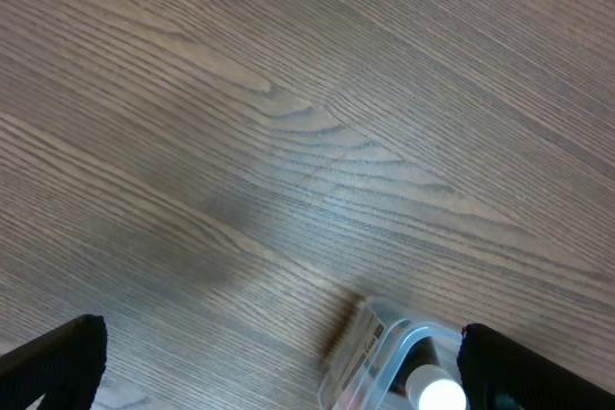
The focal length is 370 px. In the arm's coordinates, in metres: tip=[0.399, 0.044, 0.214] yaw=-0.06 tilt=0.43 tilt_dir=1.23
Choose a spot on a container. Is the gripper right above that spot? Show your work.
Container: at (387, 329)
Spot straight below the gripper: (247, 234)
Gap right in the image ≈ 0.095 m
Gap up in the image ≈ -0.058 m
Image right, in the arm's axes = (cos(yaw), sin(yaw)) = (cos(-0.06), sin(-0.06)) = (0.998, -0.060)
Image up, in the arm's axes = (-sin(yaw), cos(yaw)) = (0.060, 0.998)
Move = gap right * image right + gap up * image up = 0.095 * (0.998, -0.060) + (-0.058) * (0.060, 0.998) = (0.091, -0.064) m
Goal = tip + move = (0.399, 0.044) + (0.091, -0.064) = (0.490, -0.020) m
Length of the move = sqrt(0.091^2 + (-0.064)^2) = 0.111 m
Lined up (within 0.02 m)? 0.111 >= 0.02, so no
